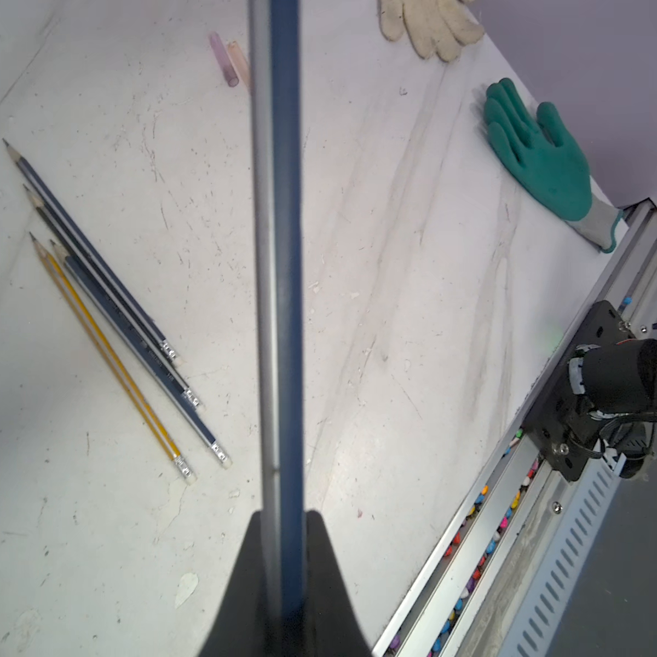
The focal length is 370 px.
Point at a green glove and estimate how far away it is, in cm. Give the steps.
Position in the image: (535, 154)
Endpoints: (496, 83), (597, 245)
Apparent size = sqrt((597 - 496)^2 + (245 - 83)^2) = 191 px
Real size: about 22.1 cm
Depth = focal length * real size / apparent size = 370 * 22.1 / 191 = 42.8 cm
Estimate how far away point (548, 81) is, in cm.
48.9
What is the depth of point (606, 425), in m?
0.384
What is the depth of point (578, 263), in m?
0.440
